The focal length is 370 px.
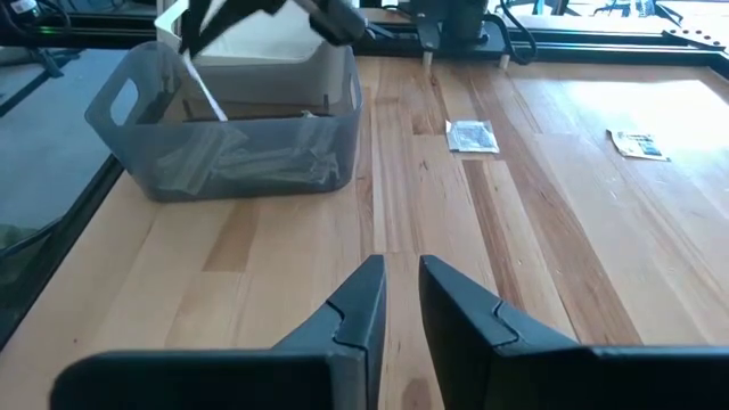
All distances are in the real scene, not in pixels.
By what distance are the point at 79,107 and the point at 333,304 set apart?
2.473m

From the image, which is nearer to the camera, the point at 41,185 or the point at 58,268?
the point at 58,268

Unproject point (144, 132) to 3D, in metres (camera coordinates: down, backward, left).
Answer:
(-0.053, -0.262, 0.163)

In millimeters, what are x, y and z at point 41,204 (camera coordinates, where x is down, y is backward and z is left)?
(-10, -1442, 1303)

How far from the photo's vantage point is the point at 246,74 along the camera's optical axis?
1.208 feet

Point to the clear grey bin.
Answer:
[234,154]

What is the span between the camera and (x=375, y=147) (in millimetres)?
369

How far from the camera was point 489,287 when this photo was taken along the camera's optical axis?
263mm

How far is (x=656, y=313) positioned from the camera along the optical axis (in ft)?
0.832

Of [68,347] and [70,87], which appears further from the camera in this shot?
[70,87]

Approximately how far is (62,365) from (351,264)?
18.5cm

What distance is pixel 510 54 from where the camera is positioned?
1.587 ft

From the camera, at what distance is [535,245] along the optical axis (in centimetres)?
29.1

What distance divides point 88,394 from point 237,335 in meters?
0.214

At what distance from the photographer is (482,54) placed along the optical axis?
48.6 cm

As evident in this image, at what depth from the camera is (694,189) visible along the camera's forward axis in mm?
344

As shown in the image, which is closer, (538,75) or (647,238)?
(647,238)

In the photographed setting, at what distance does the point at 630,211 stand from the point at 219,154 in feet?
1.145
